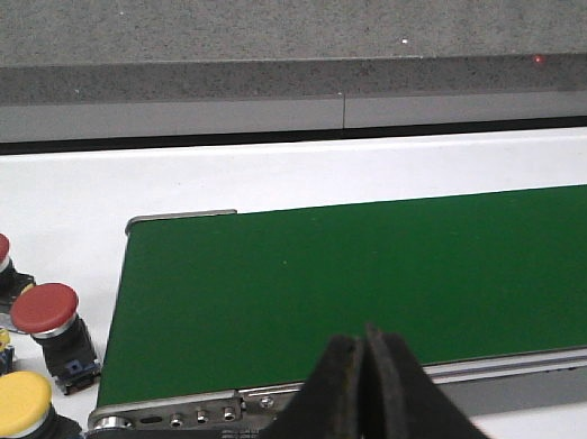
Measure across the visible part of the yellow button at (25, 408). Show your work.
Physical size: about 3.3 cm
Edge pixels: (25, 372), (25, 429)
Size in pixels = 429 - 372 = 57 px
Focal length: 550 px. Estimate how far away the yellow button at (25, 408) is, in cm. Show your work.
Distance from the camera = focal length * physical size / size in pixels = 550 * 3.3 / 57 = 31.8 cm
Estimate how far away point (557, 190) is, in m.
0.45
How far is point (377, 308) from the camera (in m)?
0.36
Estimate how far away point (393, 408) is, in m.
0.09
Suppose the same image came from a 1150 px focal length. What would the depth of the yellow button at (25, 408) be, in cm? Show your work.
Distance from the camera = focal length * physical size / size in pixels = 1150 * 3.3 / 57 = 66.6 cm
